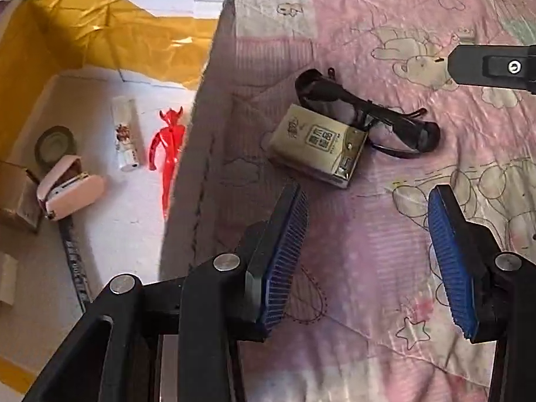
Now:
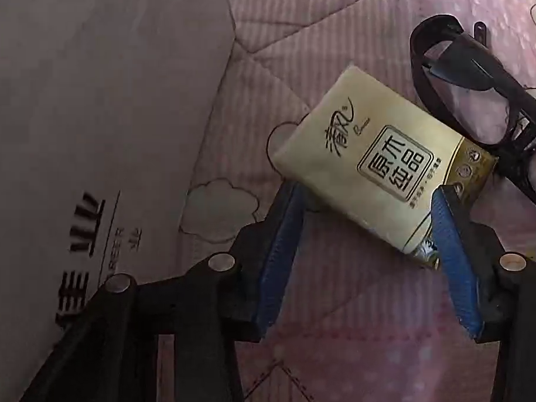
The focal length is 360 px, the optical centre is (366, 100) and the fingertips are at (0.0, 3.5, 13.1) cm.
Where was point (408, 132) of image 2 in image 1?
[324, 126]
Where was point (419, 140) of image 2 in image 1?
[329, 128]
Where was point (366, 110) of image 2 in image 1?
[304, 120]
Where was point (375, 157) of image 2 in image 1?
[310, 137]
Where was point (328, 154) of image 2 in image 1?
[290, 139]
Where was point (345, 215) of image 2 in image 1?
[300, 162]
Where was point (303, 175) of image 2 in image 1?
[278, 149]
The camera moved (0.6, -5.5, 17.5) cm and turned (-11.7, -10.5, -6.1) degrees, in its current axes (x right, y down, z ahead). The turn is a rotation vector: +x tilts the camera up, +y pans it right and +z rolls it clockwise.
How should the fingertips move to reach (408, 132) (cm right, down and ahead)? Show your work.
Match in image 1: (324, 126)
Lens distortion: small
With the camera's turn undone = (324, 126) rotated by (11.7, 10.5, 6.1) degrees = (392, 51)
Shift in y = 51 - 132 = -81 px
Pixels from centre = 51 - 100 = -49 px
Depth = (focal length * move down - pixels from centre * move ahead) / shift = (360 * (-5.5) - (-49) * 17.5) / (-81) = (-1980 - (-857.5)) / (-81) = -1122.5 / (-81) = 13.9 cm
Right of the camera = (x - centre x) * depth / focal length = (408 - 366) * 13.9 / 360 = 1.6 cm
Down from the camera = (y - centre y) * depth / focal length = (132 - 100) * 13.9 / 360 = 1.2 cm
Offset = (right, down, depth) - fingertips = (1.6, 1.2, 13.9) - (0.0, 3.5, 13.1) = (1.6, -2.3, 0.8) cm
If I closed now, would that point be between the fingertips? no
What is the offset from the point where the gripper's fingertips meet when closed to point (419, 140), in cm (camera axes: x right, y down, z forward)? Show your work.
Match in image 1: (329, 128)
Lens distortion: small
With the camera's turn undone = (329, 128) rotated by (11.7, 10.5, 6.1) degrees = (396, 54)
Shift in y = 54 - 140 = -86 px
Pixels from centre = 54 - 100 = -46 px
Depth = (focal length * move down - pixels from centre * move ahead) / shift = (360 * (-5.5) - (-46) * 17.5) / (-86) = (-1980 - (-805)) / (-86) = -1175 / (-86) = 13.7 cm
Right of the camera = (x - centre x) * depth / focal length = (419 - 366) * 13.7 / 360 = 2.0 cm
Down from the camera = (y - centre y) * depth / focal length = (140 - 100) * 13.7 / 360 = 1.5 cm
Offset = (right, down, depth) - fingertips = (2.0, 1.5, 13.7) - (0.0, 3.5, 13.1) = (2.0, -2.0, 0.6) cm
If I closed now, would that point be between the fingertips? maybe
